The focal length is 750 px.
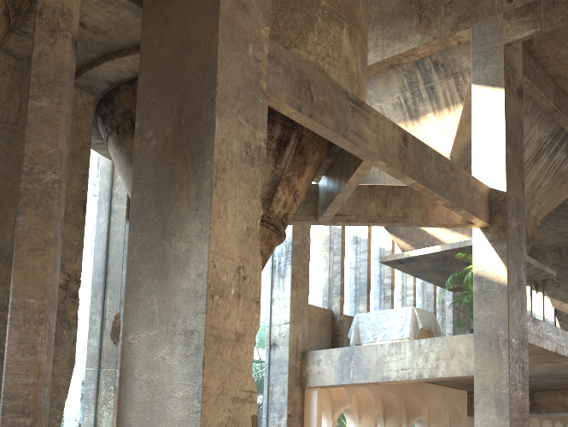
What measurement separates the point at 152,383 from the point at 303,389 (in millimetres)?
8675

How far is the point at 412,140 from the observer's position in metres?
10.7

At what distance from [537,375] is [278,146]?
29.7 feet

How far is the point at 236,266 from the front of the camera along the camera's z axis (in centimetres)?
633

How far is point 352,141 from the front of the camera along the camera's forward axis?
9603mm

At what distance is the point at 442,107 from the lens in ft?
48.5

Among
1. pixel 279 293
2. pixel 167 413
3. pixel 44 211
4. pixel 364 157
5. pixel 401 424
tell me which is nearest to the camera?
pixel 167 413

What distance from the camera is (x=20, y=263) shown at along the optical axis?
6.64 m

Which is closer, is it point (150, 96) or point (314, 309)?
point (150, 96)

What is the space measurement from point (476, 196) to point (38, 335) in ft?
25.2

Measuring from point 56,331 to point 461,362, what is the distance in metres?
6.68

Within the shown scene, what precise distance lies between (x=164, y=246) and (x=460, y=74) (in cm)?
936

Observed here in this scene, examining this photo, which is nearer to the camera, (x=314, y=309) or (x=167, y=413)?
(x=167, y=413)

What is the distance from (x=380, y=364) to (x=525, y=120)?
6.15 metres

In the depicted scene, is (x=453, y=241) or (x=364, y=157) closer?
(x=364, y=157)

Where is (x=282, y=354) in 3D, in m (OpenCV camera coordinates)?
(-0.04, 2.73, 14.50)

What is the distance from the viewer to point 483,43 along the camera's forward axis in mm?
13383

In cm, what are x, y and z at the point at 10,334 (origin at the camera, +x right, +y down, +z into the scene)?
(-232, 102, 643)

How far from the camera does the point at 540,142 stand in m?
16.5

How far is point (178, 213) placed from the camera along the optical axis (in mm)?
6530

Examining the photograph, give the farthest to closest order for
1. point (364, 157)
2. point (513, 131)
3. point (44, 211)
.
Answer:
point (513, 131)
point (364, 157)
point (44, 211)

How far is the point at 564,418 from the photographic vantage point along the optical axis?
2337 cm

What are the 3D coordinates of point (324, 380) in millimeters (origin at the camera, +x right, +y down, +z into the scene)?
(776, 3162, 14106)
